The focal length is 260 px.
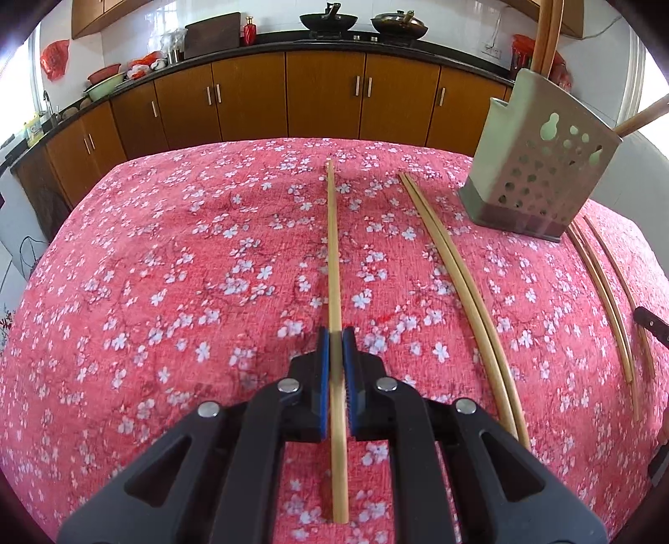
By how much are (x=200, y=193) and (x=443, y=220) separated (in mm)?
209

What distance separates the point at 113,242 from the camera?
16.2 cm

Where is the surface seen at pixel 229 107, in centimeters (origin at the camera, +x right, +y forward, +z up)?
(-52.8, 103.8, 84.5)

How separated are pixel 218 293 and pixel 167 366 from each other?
5.2 centimetres

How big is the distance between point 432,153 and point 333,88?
1038 millimetres

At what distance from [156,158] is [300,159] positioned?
0.207 metres

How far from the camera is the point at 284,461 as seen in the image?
0.286ft

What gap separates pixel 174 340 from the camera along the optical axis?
11.7 cm

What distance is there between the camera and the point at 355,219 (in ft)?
0.606

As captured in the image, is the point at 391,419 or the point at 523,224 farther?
the point at 523,224

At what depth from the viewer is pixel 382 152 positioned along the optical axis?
26.0cm

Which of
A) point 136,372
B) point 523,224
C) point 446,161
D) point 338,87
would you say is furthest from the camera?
point 338,87

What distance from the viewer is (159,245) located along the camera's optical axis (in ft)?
0.529

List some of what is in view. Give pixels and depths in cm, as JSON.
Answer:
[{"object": "floral tablecloth", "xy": [167, 272], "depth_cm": 14.6}]

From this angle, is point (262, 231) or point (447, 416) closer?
point (447, 416)

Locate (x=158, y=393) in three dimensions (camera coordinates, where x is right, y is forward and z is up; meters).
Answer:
(-0.089, 0.098, -0.061)

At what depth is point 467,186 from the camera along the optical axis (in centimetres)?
20.8

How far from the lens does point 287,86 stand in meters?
0.980
